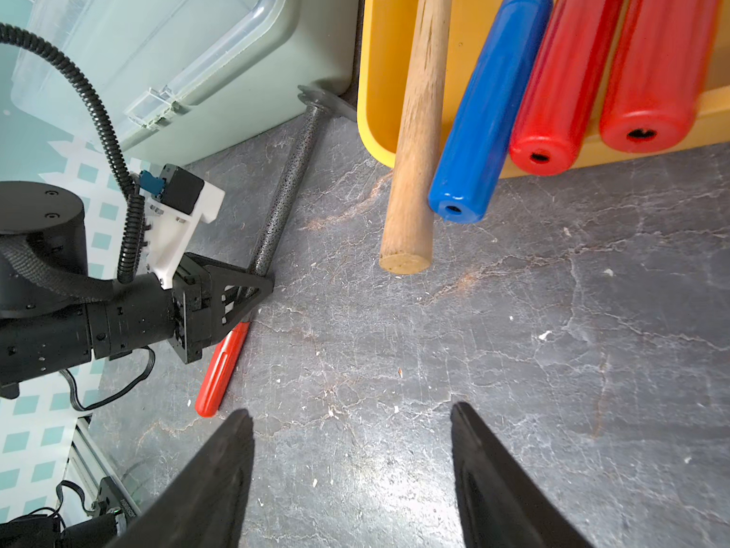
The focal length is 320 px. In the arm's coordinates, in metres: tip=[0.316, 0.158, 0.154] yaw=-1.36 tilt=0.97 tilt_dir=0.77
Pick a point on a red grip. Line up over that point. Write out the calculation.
Red grip: at (662, 56)
Where the gripper would land: (487, 398)
Error right in the image ≈ 0.096 m
Error up in the image ≈ 0.110 m
Image right, in the arm's axes = (cos(yaw), sin(yaw)) = (cos(-1.36), sin(-1.36)) = (0.209, -0.978)
Image up, in the arm's axes = (-sin(yaw), cos(yaw)) = (0.978, 0.209)
Move = error right × image right + error up × image up = 0.096 × (0.209, -0.978) + 0.110 × (0.978, 0.209) = (0.128, -0.071) m
New position = tip + move = (0.316, 0.158) + (0.128, -0.071) = (0.444, 0.087) m
Distance to move = √(0.128² + (-0.071)²) = 0.146 m
Lined up to begin with (within 0.02 m)? 0.146 ≥ 0.02, so no
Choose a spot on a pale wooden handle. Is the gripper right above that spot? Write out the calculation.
Pale wooden handle: at (408, 223)
Where the gripper would land: (487, 398)
Error right in the image ≈ 0.005 m, after correcting for the viewing angle (in raw pixels, the point is left of the landing spot)
Error up in the image ≈ 0.076 m
Image right, in the arm's axes = (cos(yaw), sin(yaw)) = (cos(-1.36), sin(-1.36)) = (0.209, -0.978)
Image up, in the arm's axes = (-sin(yaw), cos(yaw)) = (0.978, 0.209)
Move = error right × image right + error up × image up = 0.005 × (0.209, -0.978) + 0.076 × (0.978, 0.209) = (0.075, 0.011) m
New position = tip + move = (0.316, 0.158) + (0.075, 0.011) = (0.391, 0.169) m
Distance to move = √(0.075² + 0.011²) = 0.076 m
Lined up (within 0.02 m)? 0.076 ≥ 0.02, so no
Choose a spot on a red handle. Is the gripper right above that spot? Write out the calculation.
Red handle: at (224, 362)
Where the gripper would land: (487, 398)
Error right in the image ≈ -0.271 m
Error up in the image ≈ 0.019 m
Image right, in the arm's axes = (cos(yaw), sin(yaw)) = (cos(-1.36), sin(-1.36)) = (0.209, -0.978)
Image up, in the arm's axes = (-sin(yaw), cos(yaw)) = (0.978, 0.209)
Move = error right × image right + error up × image up = -0.271 × (0.209, -0.978) + 0.019 × (0.978, 0.209) = (-0.038, 0.269) m
New position = tip + move = (0.316, 0.158) + (-0.038, 0.269) = (0.278, 0.427) m
Distance to move = √((-0.038)² + 0.269²) = 0.272 m
Lined up (within 0.02 m)? 0.272 ≥ 0.02, so no
